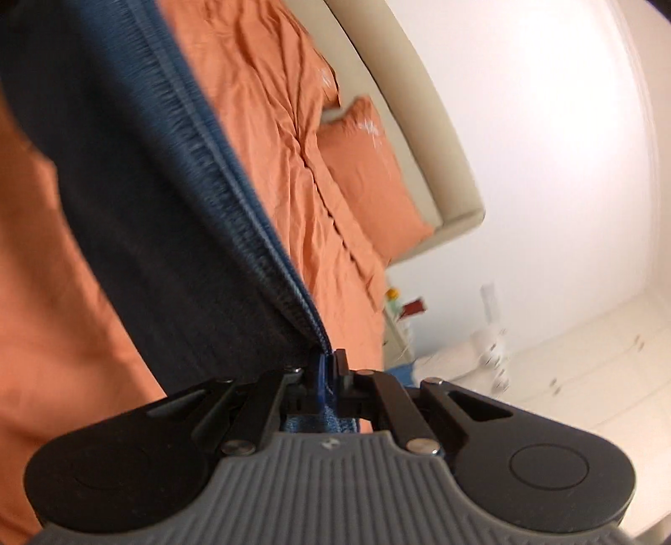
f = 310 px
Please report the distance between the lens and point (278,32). 82 cm.
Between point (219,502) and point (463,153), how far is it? 162 cm.
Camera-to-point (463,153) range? 136 cm.
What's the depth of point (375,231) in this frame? 125 cm.
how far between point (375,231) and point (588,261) 168 cm.
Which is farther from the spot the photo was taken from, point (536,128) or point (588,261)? Point (588,261).
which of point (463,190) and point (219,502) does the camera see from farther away Point (463,190).
